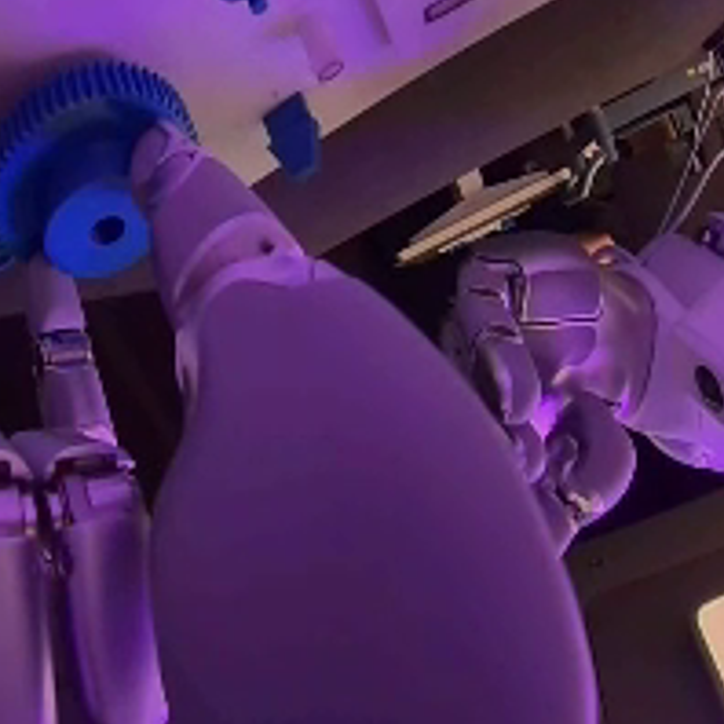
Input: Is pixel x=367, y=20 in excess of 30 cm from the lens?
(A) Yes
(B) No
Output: (B) No
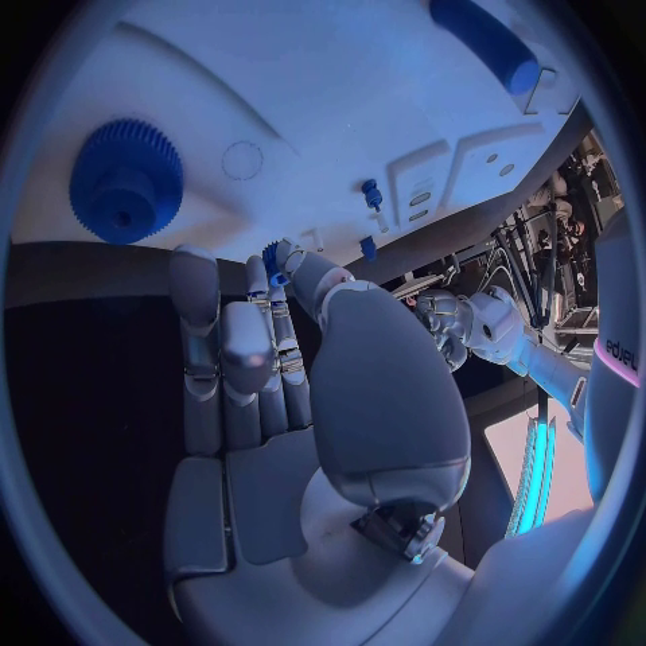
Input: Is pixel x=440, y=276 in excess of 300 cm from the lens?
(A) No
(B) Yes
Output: (A) No
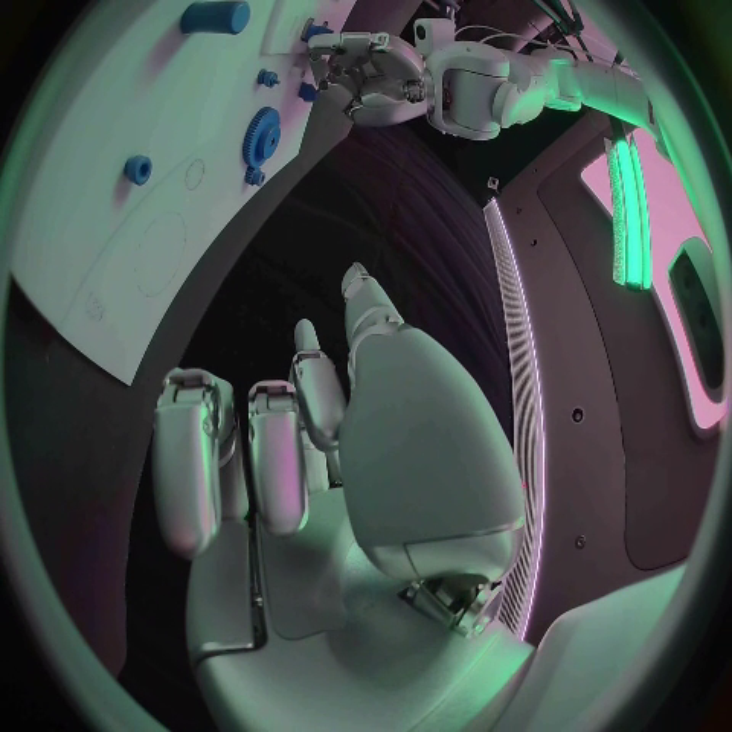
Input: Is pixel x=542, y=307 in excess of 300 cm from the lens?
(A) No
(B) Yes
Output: (A) No
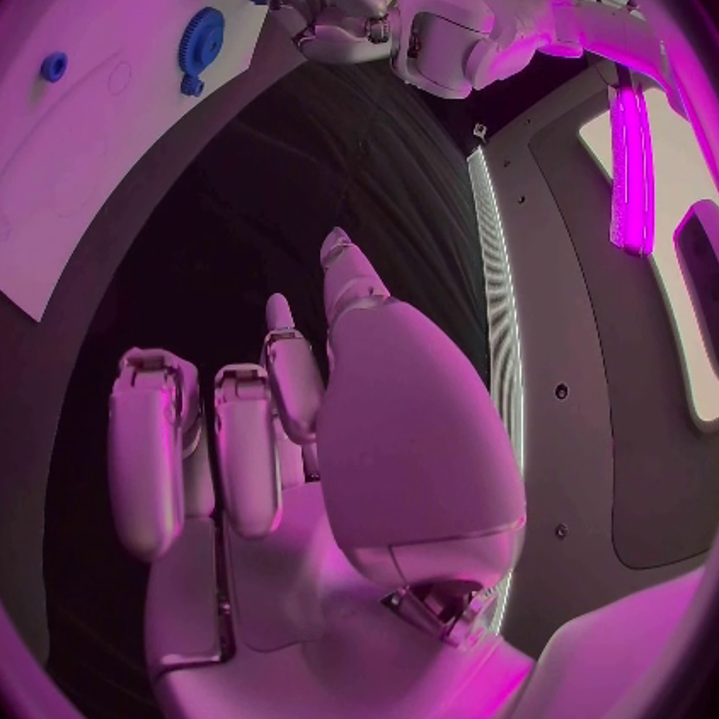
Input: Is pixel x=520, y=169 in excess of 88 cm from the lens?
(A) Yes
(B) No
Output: (A) Yes
